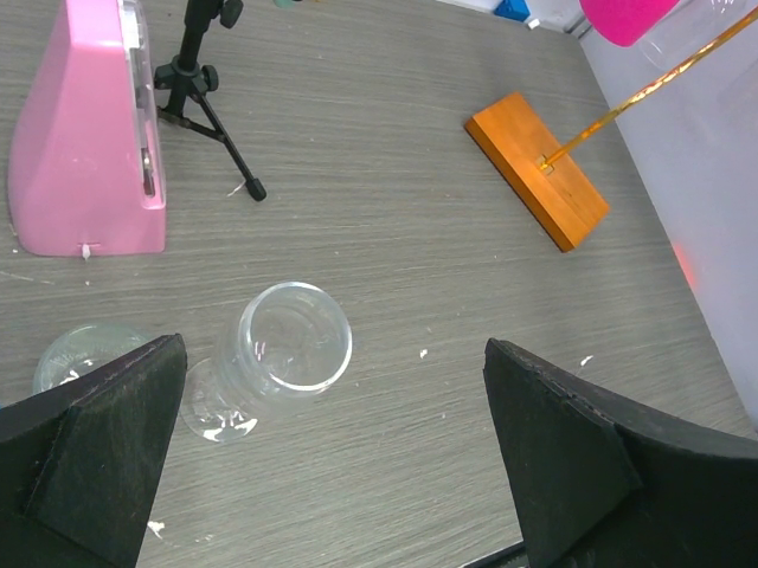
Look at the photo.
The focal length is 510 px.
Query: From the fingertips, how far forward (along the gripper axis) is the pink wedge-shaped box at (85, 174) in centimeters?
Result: 18.1 centimetres
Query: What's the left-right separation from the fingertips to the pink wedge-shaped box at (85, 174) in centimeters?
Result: Left: 16.0 centimetres
